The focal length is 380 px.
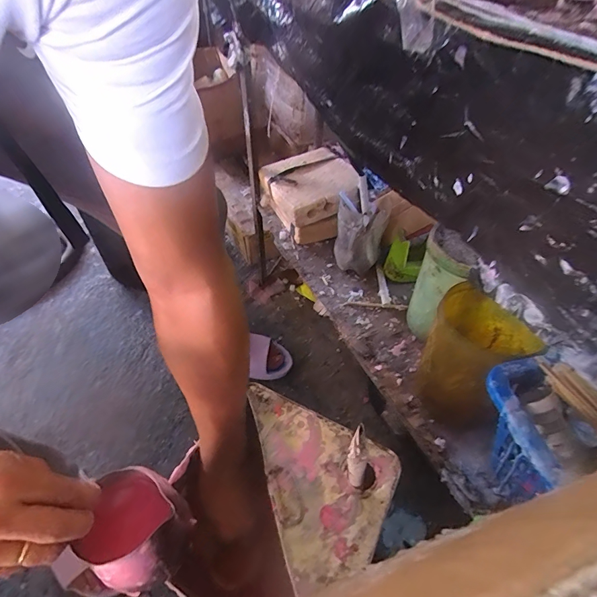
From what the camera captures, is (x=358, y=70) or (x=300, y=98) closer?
(x=358, y=70)

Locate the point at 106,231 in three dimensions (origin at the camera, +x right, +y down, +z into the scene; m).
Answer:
(-0.576, -0.201, 1.128)

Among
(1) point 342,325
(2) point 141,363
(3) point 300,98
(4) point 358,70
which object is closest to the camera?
(4) point 358,70

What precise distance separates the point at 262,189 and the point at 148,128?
0.702 m

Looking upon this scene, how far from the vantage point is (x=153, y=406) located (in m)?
0.898

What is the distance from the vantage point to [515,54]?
223 millimetres

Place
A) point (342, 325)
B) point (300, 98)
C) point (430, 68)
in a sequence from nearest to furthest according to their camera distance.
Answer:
point (430, 68), point (342, 325), point (300, 98)

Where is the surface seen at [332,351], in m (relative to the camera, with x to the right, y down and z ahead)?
(0.093, 0.145, 1.034)

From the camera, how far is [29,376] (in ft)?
3.084

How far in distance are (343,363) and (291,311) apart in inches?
9.15

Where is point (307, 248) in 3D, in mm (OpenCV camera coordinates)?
(20, -113, 846)

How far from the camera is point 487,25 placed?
254 millimetres

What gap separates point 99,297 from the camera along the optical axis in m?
1.155

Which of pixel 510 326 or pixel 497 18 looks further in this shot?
pixel 510 326

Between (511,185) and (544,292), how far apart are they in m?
0.089

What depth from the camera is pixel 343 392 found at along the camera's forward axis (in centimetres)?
92.8

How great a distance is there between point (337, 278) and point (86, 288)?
2.765ft

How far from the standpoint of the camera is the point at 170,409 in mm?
894

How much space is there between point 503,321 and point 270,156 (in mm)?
1252

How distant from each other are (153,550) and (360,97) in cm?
49.7

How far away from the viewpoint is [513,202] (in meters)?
0.294

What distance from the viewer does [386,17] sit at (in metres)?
0.322

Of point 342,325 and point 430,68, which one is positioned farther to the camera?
point 342,325
